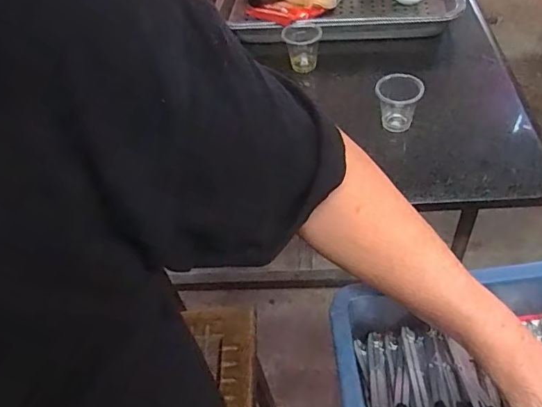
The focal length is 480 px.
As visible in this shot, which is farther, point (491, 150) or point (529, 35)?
point (529, 35)

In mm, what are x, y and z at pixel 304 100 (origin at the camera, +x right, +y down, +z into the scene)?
(21, -64, 293)

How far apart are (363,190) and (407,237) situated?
4.3 cm

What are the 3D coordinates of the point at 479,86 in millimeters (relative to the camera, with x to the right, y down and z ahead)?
(254, -142, 562)

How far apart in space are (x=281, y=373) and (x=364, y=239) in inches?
26.24

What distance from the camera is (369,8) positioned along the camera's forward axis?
682mm

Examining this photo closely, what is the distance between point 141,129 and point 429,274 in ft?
0.687

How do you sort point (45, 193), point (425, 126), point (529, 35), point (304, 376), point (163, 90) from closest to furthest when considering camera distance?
1. point (163, 90)
2. point (45, 193)
3. point (425, 126)
4. point (304, 376)
5. point (529, 35)

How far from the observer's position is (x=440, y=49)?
642 millimetres

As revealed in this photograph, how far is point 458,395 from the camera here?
1.166 feet

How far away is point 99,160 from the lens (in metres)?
0.198

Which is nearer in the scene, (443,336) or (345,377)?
(345,377)

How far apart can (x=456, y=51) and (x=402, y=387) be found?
0.460 metres

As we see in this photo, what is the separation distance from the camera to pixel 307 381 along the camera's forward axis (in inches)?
34.67

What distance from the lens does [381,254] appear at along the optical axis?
30.8 centimetres

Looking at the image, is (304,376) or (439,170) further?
(304,376)

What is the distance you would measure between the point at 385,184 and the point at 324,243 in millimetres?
58

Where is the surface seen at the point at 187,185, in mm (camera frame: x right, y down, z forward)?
(-37, -8, 217)

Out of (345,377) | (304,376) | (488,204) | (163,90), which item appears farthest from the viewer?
(304,376)

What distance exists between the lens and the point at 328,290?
39.76 inches

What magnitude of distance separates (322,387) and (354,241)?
635 millimetres

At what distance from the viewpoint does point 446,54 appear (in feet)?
2.087

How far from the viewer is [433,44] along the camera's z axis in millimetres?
650
